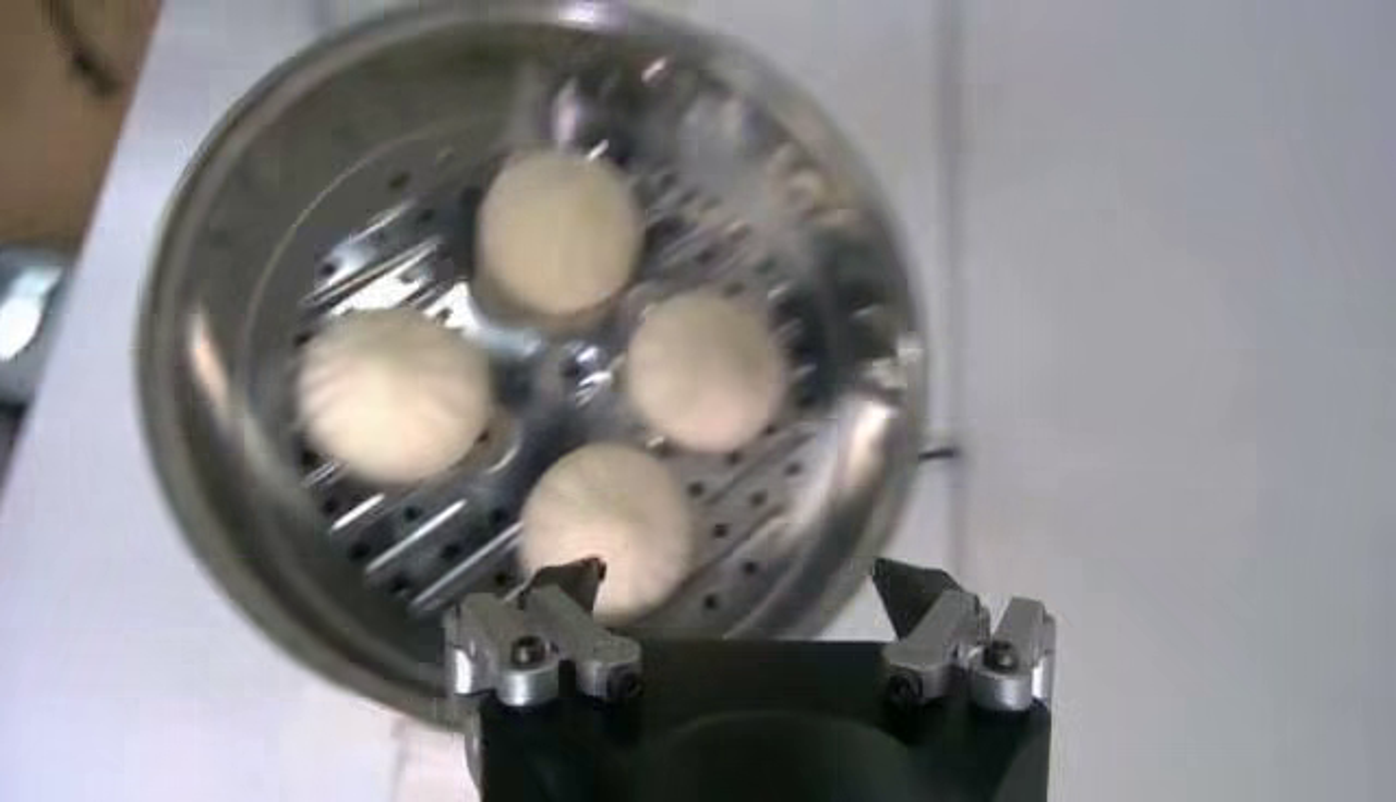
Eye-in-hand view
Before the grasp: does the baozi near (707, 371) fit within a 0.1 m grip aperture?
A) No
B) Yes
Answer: B
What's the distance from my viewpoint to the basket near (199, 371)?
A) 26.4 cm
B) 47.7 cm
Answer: A
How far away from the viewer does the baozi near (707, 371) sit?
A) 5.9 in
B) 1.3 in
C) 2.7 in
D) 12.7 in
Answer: D
